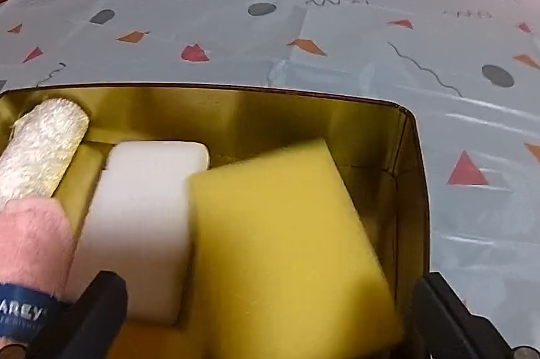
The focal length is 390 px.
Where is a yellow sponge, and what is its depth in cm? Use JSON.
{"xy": [294, 290], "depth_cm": 14.6}
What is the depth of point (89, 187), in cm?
22.7
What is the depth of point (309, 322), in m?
0.14
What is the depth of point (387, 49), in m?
0.30
